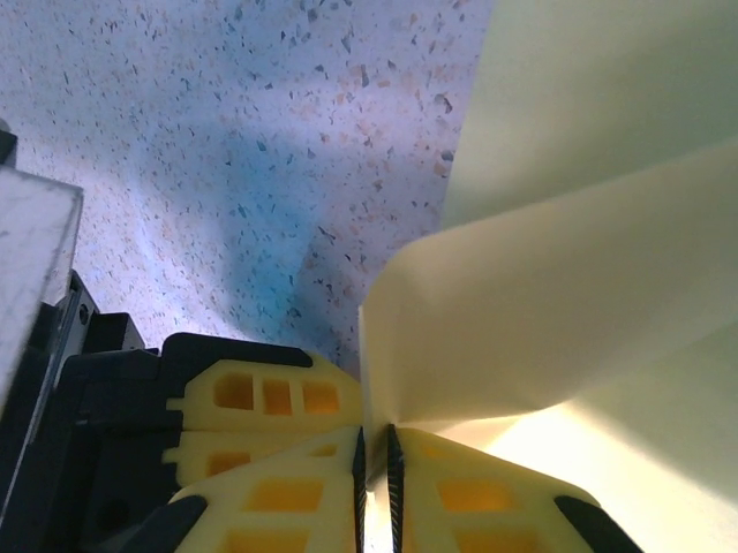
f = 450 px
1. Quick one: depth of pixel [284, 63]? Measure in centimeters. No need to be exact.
12 cm.
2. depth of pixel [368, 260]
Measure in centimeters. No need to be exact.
12 cm.
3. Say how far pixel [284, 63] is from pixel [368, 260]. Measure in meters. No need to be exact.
0.06 m.
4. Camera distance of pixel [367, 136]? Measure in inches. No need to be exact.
4 in.
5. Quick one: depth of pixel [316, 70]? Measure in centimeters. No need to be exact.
11 cm.
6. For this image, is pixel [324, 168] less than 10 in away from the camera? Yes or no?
Yes.
